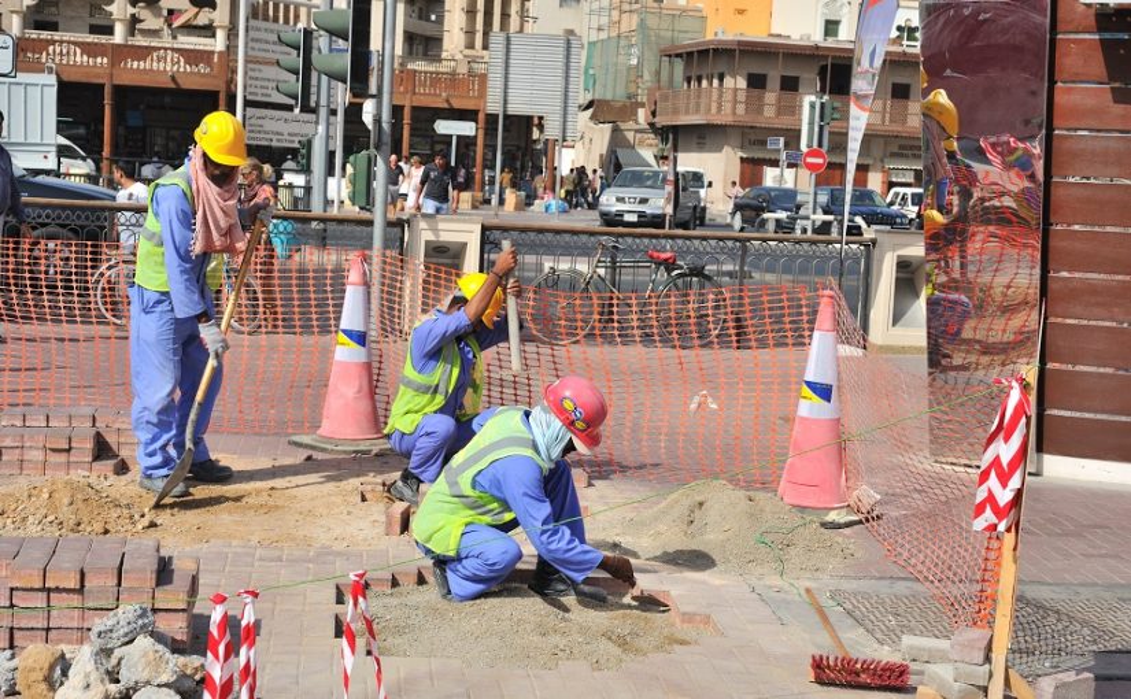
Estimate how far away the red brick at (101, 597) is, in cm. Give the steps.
Edges: (83, 596), (118, 597)
Real span ≈ 12.0 cm
Apparent span = √((118 - 83)² + (597 - 596)²) = 35 px
Focal length ≈ 1580 px
Depth = focal length × real span / apparent span = 1580 × 12.0 / 35 = 541.7 cm
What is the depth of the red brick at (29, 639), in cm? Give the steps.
Edges: (12, 638), (46, 638)
Real span ≈ 11.5 cm
Apparent span = 46 - 12 = 34 px
Depth = focal length × real span / apparent span = 1580 × 11.5 / 34 = 534.4 cm
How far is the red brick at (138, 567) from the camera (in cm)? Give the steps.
Edges: (140, 539), (140, 588)
Real span ≈ 16.7 cm
Apparent span = 588 - 539 = 49 px
Depth = focal length × real span / apparent span = 1580 × 16.7 / 49 = 538.5 cm
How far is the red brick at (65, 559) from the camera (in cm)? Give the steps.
Edges: (73, 536), (61, 589)
Real span ≈ 18.3 cm
Apparent span = √((73 - 61)² + (589 - 536)²) = 54 px
Depth = focal length × real span / apparent span = 1580 × 18.3 / 54 = 535.4 cm
